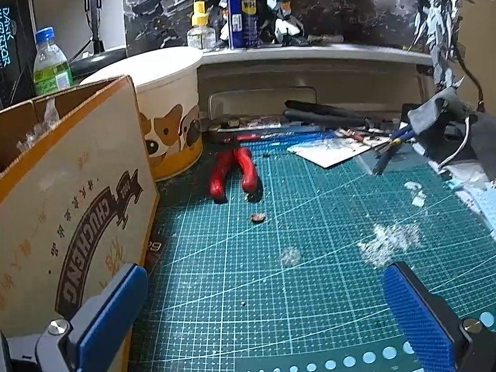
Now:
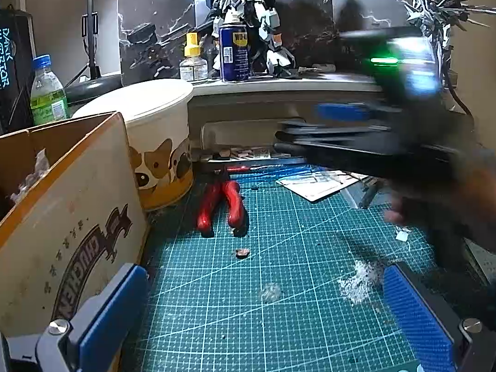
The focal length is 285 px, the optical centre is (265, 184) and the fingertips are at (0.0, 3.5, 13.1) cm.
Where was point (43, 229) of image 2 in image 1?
[50, 185]
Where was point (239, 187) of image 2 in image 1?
[250, 154]
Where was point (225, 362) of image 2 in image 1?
[246, 331]
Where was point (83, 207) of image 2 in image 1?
[92, 168]
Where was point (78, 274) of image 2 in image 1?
[88, 237]
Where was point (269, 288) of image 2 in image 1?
[288, 252]
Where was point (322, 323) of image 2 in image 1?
[346, 287]
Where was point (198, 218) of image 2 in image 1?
[210, 185]
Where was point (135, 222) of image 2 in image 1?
[145, 189]
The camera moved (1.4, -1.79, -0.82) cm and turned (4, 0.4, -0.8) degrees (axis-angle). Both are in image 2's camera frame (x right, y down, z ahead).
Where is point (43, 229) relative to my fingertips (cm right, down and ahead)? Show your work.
In image 1: (50, 185)
Lens distortion: too large to triangulate
Estimated depth ~ 11.9 cm
Right of the camera ~ -12.1 cm
Down from the camera ~ 2.5 cm
From the fingertips = (right, down, depth) - fingertips = (-12.1, 2.5, 11.9) - (0.0, 3.5, 13.1) = (-12.1, -1.0, -1.2) cm
Would closing now pinch that exact spot? no
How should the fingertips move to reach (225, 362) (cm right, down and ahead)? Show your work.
In image 1: (246, 331)
Lens distortion: too large to triangulate
Estimated depth ~ 18.3 cm
Right of the camera ~ -3.0 cm
Down from the camera ~ 13.4 cm
From the fingertips = (right, down, depth) - fingertips = (-3.0, 13.4, 18.3) - (0.0, 3.5, 13.1) = (-3.0, 9.9, 5.2) cm
Would closing now pinch that exact spot? no
